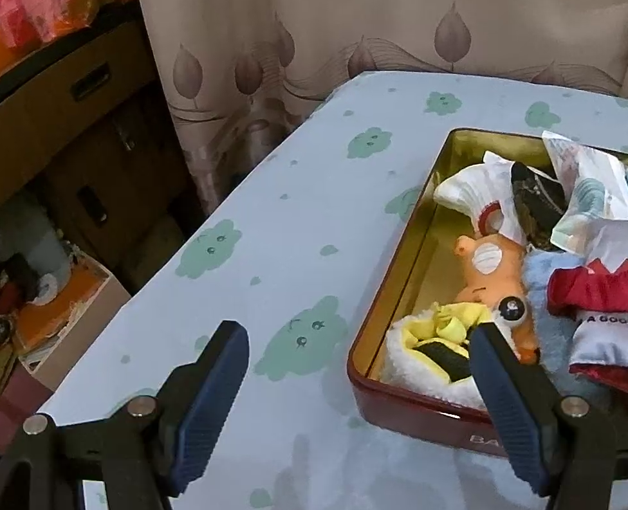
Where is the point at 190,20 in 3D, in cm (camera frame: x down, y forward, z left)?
(-34.5, 49.9, 19.7)

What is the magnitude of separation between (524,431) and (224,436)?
176mm

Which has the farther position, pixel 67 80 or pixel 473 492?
pixel 67 80

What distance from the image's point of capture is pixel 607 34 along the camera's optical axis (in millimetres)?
334

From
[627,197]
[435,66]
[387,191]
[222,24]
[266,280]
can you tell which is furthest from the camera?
[222,24]

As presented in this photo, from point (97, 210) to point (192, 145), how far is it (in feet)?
0.834

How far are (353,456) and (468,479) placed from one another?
0.059m

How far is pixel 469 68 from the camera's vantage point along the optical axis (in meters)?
0.474

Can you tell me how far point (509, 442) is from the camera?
7.8 centimetres

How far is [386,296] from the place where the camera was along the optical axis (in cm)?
20.5

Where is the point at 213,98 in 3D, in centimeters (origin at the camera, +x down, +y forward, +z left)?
(-26.0, 61.9, 17.5)

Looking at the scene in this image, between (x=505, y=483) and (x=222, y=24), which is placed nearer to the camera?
(x=505, y=483)

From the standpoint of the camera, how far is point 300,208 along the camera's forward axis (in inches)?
13.37

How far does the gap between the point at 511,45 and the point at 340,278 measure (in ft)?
1.314

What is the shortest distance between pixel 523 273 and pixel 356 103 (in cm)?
36.0

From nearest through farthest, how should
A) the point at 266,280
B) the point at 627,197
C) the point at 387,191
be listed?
the point at 627,197
the point at 266,280
the point at 387,191

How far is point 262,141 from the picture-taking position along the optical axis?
750 mm

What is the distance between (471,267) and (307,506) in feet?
0.524

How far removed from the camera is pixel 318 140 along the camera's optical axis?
1.375 ft

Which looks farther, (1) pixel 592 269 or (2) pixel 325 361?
(2) pixel 325 361

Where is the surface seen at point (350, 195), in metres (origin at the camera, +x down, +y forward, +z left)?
(-0.051, 0.339, -0.032)

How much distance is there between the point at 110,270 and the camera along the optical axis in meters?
0.783

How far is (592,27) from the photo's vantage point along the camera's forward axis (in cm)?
34.1
